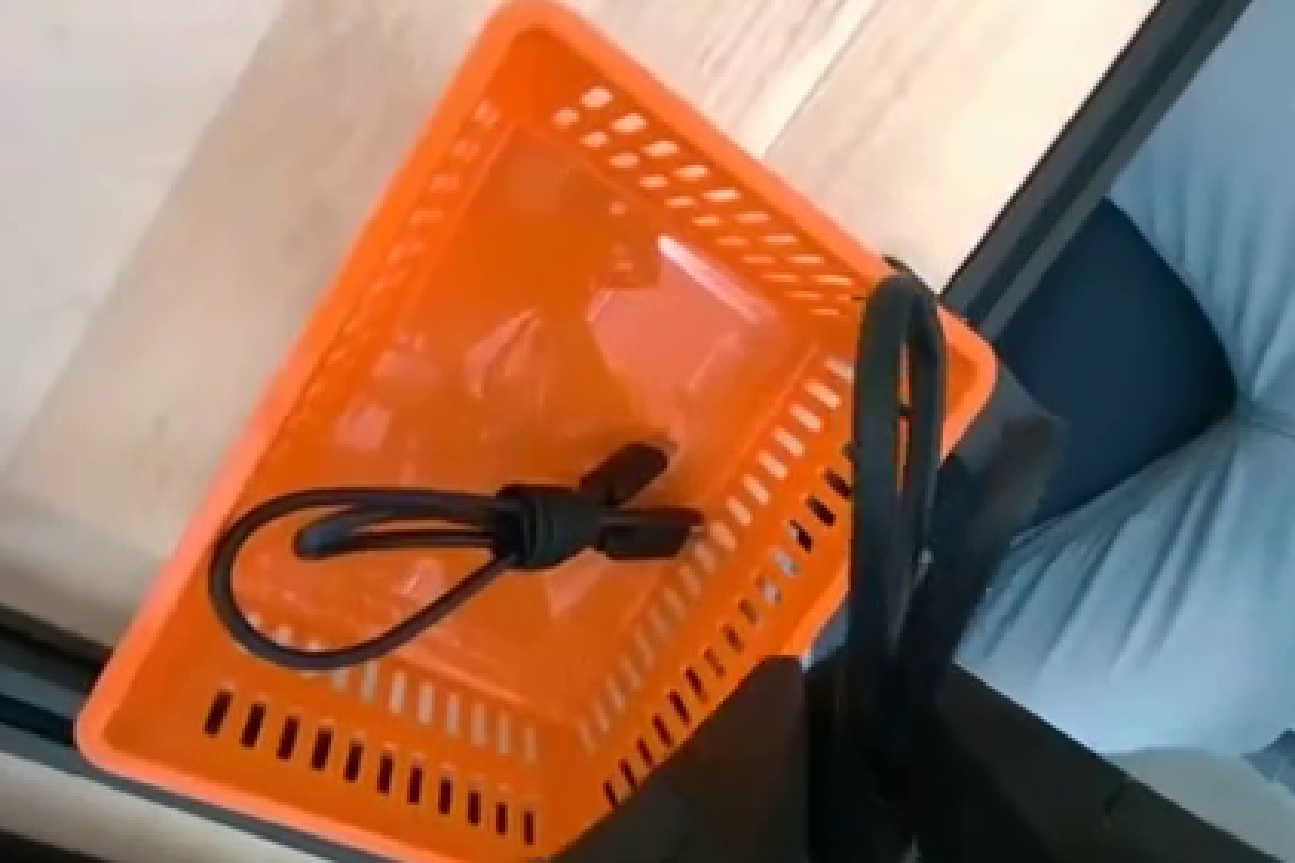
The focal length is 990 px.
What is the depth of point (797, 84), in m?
0.225
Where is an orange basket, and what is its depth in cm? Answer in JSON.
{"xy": [598, 292], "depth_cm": 22.7}
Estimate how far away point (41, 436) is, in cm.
20.5
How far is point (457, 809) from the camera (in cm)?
22.7
